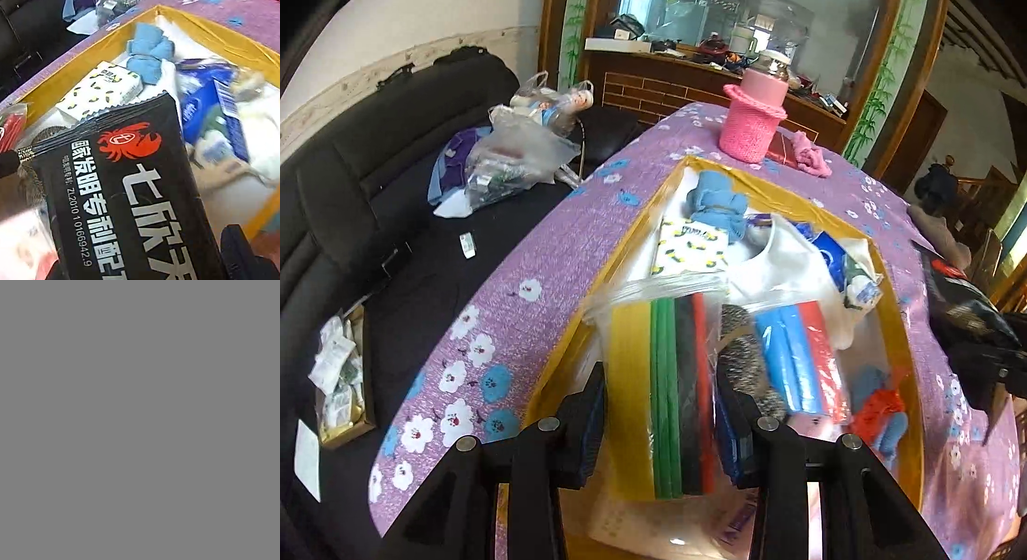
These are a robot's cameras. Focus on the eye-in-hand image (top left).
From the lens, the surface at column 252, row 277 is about 7.8 centimetres away.
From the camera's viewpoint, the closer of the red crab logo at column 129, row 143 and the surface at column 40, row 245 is the red crab logo at column 129, row 143.
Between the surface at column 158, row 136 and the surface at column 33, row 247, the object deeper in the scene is the surface at column 33, row 247.
